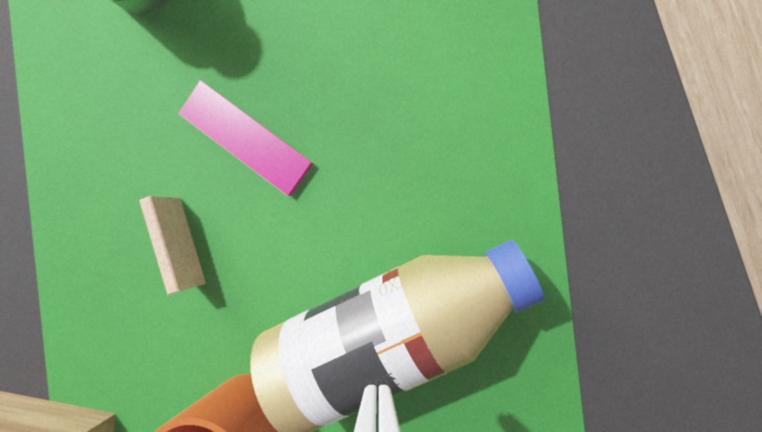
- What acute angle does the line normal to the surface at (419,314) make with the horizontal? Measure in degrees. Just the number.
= 73
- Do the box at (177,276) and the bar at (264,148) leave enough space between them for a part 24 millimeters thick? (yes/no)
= Yes
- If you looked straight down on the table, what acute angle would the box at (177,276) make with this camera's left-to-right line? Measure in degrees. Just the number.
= 72
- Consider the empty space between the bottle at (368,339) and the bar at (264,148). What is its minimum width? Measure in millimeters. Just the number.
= 62
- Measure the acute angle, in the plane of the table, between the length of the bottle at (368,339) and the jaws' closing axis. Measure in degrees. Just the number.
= 27
